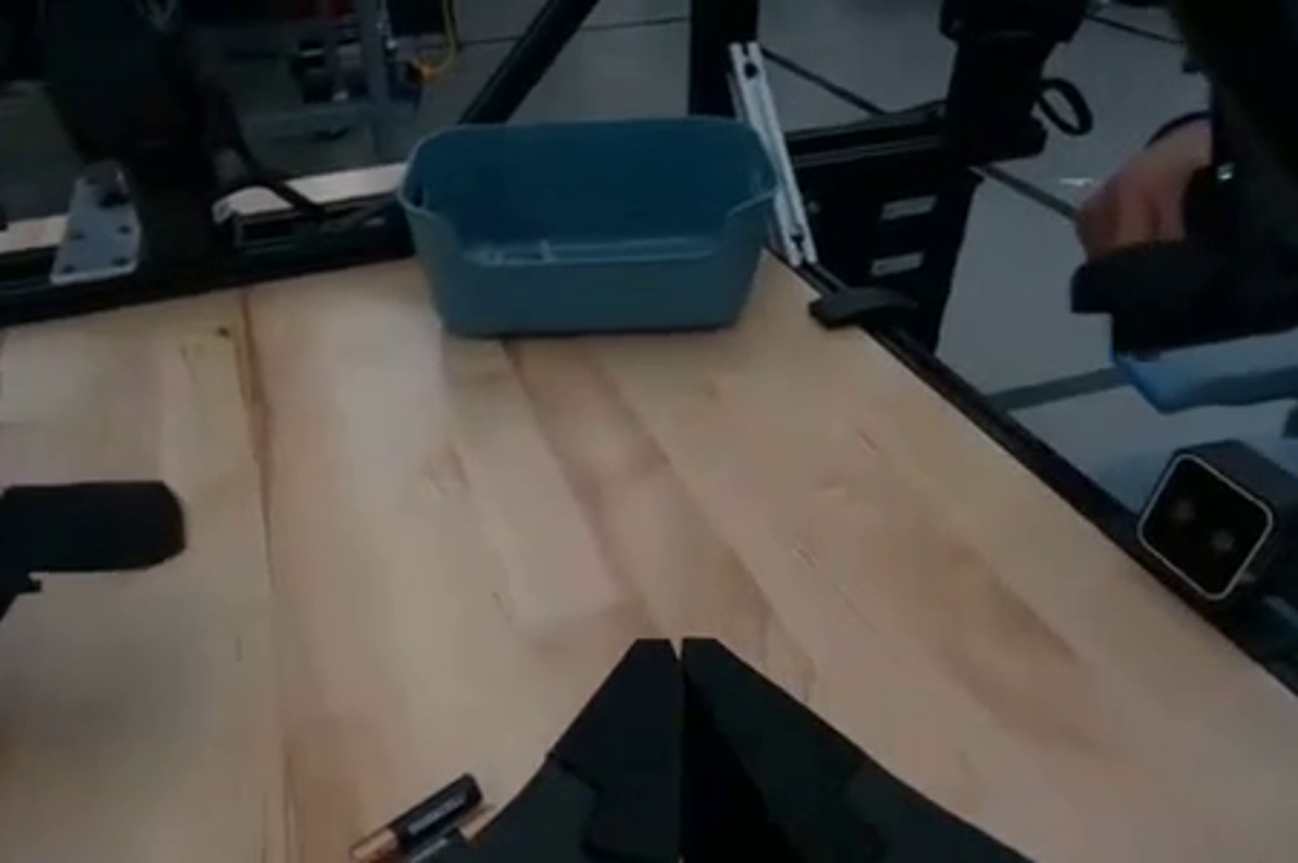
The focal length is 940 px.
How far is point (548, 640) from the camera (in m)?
0.35
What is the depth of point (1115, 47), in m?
3.77
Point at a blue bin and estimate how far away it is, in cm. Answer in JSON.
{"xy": [588, 222], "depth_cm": 59.1}
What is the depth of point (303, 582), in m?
0.38
